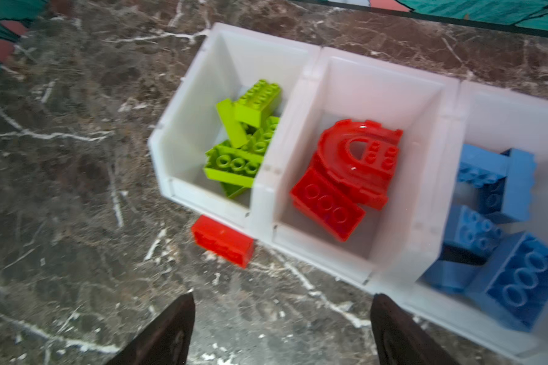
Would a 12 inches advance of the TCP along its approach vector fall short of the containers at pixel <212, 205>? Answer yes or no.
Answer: no
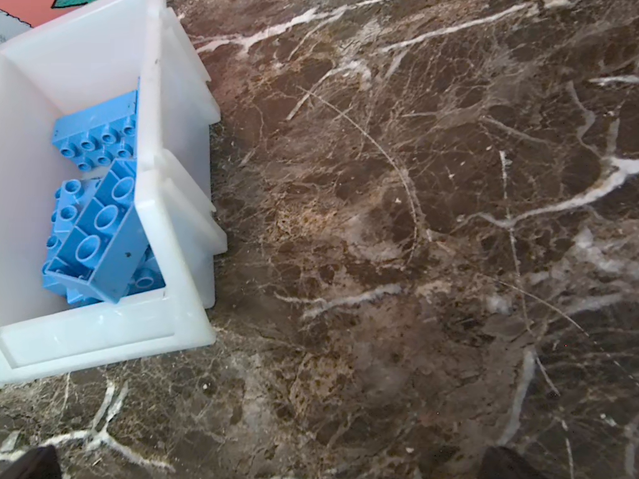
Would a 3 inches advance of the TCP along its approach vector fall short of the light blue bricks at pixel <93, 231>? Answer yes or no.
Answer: yes
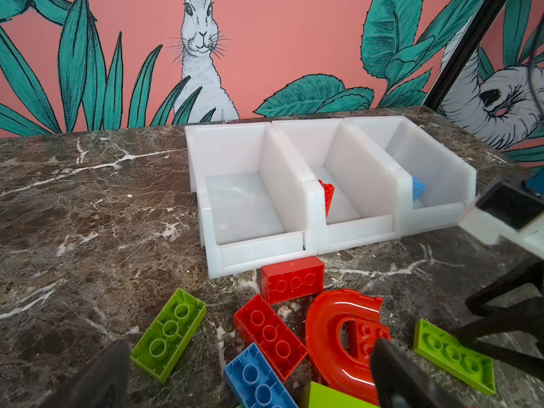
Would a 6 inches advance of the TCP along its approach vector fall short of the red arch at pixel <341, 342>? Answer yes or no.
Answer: no
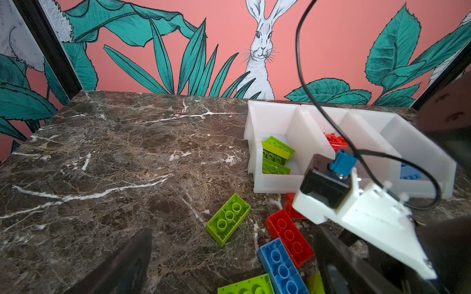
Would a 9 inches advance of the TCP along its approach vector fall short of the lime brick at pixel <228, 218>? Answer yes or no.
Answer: no
